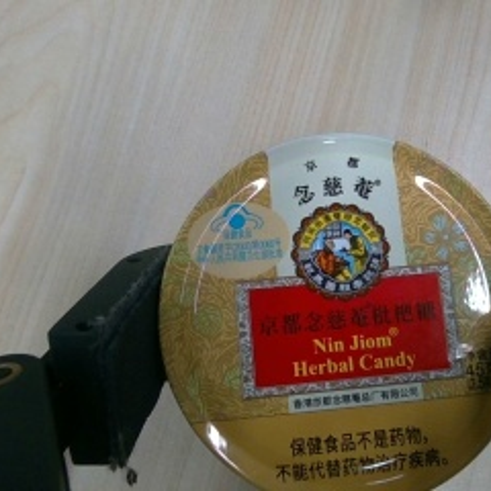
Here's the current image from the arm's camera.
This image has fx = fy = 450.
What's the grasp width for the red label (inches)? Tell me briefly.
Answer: Probably around 0.5 inches.
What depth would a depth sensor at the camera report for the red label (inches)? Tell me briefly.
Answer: Close to 3.1 inches.
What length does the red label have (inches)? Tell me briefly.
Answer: Probably 1.4 inches.
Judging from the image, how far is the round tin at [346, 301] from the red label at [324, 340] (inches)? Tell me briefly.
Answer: Close to 0.3 inches.
